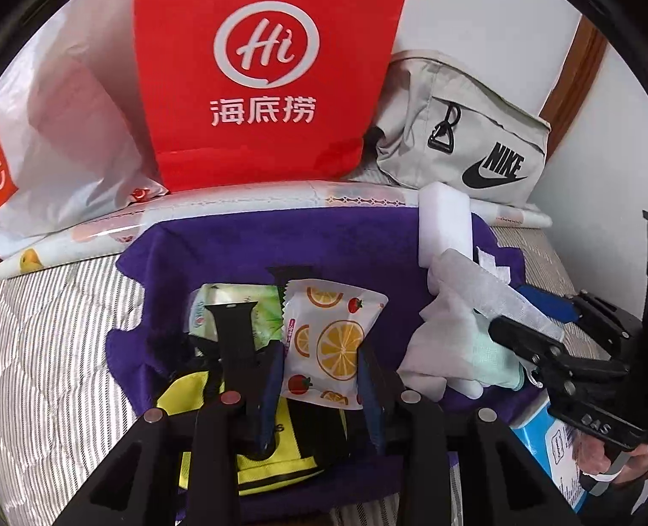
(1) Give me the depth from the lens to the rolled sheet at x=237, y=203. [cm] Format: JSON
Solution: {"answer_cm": 20.3}
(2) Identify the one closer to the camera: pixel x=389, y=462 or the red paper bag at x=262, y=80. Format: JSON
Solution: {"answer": "pixel x=389, y=462"}
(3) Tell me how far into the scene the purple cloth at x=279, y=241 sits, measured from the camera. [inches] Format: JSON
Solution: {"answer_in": 8.2}
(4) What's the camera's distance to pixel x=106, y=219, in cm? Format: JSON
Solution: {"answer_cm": 17.2}
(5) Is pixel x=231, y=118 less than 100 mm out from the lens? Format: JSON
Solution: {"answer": false}
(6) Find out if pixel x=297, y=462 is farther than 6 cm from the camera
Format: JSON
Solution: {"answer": true}
